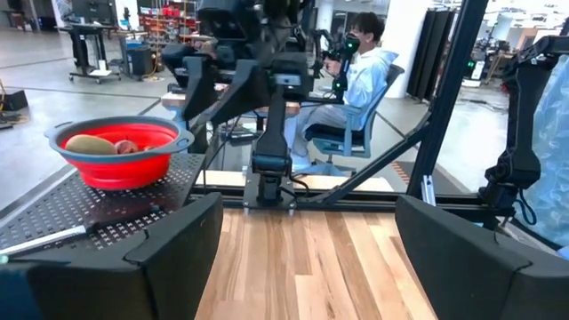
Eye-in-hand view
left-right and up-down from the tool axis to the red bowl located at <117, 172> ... left: 0.267 m / down: 0.107 m
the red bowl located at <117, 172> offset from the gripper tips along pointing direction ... 0.307 m
